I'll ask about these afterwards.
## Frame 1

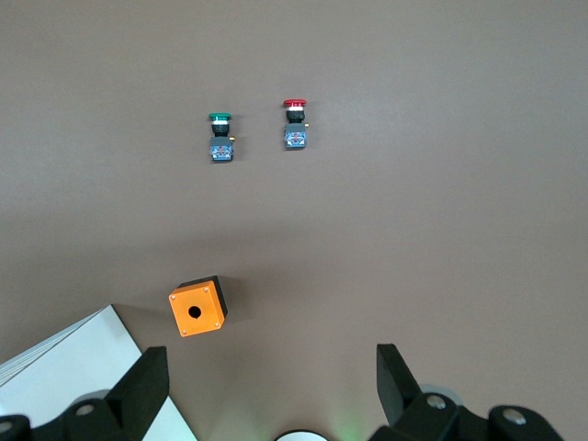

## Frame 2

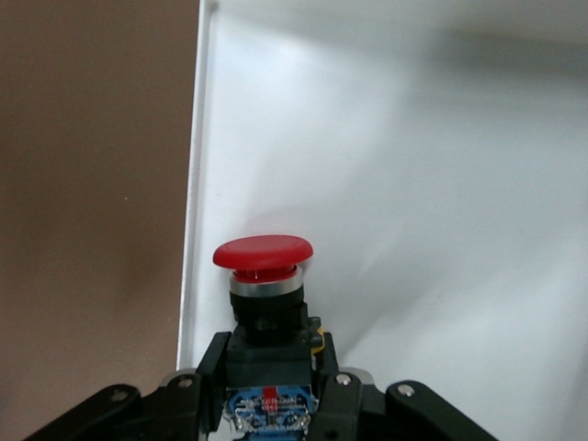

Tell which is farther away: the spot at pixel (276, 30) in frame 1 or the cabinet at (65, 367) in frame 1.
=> The spot at pixel (276, 30) in frame 1
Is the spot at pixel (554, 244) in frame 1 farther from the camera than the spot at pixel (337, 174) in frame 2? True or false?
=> True
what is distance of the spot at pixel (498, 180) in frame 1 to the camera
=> 0.621 metres
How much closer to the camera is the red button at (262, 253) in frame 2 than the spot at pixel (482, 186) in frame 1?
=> 0.485 metres
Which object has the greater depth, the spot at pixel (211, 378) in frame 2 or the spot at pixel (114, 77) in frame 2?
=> The spot at pixel (114, 77) in frame 2
